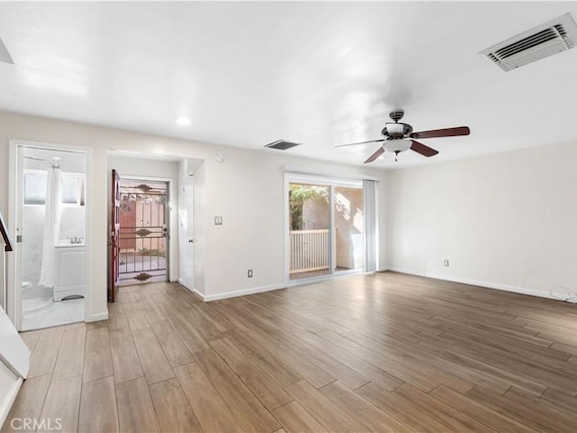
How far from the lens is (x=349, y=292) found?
4.79m

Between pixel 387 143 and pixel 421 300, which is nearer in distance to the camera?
pixel 387 143

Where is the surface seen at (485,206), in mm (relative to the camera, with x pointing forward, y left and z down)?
(5170, -3601, -180)

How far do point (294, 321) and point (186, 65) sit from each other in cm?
289

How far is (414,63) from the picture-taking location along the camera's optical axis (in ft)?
6.87

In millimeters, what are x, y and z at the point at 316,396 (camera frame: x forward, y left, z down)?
(1946, -194, 1265)

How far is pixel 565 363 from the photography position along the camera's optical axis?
2.47 m

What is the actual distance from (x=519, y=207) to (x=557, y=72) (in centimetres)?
322

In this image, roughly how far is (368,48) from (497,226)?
15.3 feet

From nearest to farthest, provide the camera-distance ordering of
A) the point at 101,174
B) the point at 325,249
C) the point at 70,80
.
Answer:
the point at 70,80, the point at 101,174, the point at 325,249

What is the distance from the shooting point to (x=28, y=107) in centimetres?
277

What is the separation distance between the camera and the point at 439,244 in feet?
19.2

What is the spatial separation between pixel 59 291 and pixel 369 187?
6196 mm

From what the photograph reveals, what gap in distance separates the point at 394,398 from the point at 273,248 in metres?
3.21

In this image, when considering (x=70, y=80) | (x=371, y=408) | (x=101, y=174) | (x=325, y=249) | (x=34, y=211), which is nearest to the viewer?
(x=371, y=408)

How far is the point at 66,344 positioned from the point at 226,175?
9.37ft

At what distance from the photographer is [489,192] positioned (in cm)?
512

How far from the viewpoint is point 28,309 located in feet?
12.4

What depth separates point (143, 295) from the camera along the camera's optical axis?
4.50 meters

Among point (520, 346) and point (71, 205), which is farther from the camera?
point (71, 205)

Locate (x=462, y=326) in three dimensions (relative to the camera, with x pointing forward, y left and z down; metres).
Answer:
(3.26, -2.01, 1.28)

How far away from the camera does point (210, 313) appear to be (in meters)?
3.64

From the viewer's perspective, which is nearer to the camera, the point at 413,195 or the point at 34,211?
the point at 34,211
